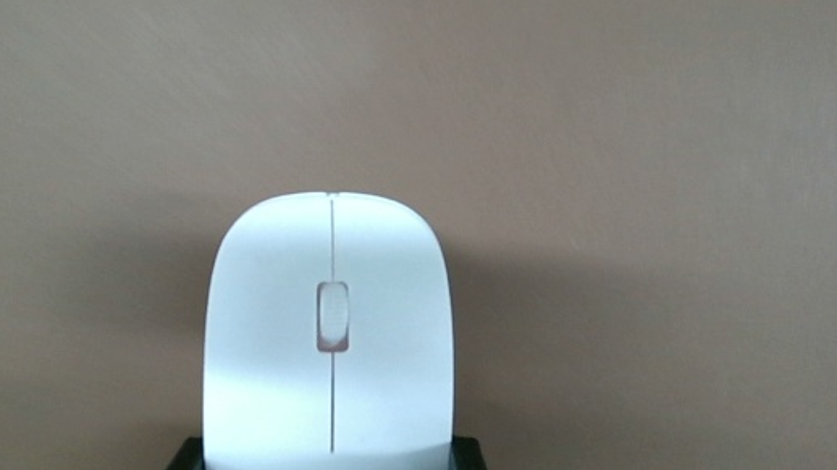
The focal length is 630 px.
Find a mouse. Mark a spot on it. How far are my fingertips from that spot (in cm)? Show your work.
Where the fingertips would meet: at (329, 469), depth ~ 16.4 cm
Mouse: at (328, 362), depth ~ 14.0 cm
Ahead = object depth - fingertip depth = 14.0 - 16.4 = -2.4 cm
Right of the fingertips ~ 0.1 cm
Down from the fingertips ~ -3.3 cm
Distance = sqrt(ahead**2 + right**2 + down**2) = sqrt((-2.4)**2 + 0.1**2 + (-3.3)**2) = 4.1 cm
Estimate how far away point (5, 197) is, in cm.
19.1
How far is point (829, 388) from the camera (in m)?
0.23
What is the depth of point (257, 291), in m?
0.14
